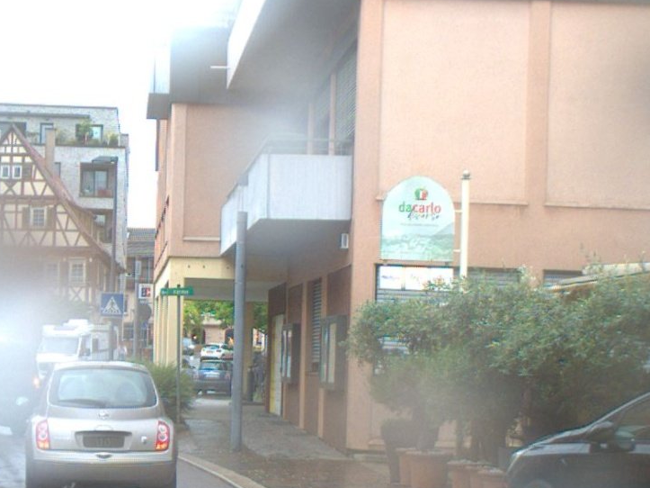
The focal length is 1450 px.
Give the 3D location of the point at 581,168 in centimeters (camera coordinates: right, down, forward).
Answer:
(415, -114, 2448)

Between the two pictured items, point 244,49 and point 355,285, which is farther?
point 244,49

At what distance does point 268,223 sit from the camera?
25.0 meters

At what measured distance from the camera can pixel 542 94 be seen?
24.4 meters

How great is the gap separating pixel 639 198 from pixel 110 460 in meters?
12.5

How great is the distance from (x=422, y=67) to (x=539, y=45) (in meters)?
1.94

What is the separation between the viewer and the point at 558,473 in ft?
37.8

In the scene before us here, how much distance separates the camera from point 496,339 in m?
13.7

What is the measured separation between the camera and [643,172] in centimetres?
2462

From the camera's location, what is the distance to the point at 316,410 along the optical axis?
2799 centimetres

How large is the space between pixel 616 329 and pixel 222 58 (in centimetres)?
2073

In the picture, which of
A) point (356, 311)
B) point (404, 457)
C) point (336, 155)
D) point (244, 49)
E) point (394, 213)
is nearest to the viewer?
point (404, 457)

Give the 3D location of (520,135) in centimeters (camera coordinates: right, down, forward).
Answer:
(316, -166, 2436)

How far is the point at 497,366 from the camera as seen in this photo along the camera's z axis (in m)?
14.3

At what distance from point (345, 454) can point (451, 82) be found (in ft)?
19.9

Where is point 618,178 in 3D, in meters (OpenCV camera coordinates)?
(4.76, -0.99, 24.55)

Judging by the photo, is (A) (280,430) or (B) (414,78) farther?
(A) (280,430)

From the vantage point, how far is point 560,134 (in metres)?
24.5

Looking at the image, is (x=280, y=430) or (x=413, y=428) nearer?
(x=413, y=428)

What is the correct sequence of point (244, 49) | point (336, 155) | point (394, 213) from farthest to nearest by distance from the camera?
point (244, 49) → point (336, 155) → point (394, 213)

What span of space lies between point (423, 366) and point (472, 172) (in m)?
3.40

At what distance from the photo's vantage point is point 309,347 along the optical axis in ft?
96.9

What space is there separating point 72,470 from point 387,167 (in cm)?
1053
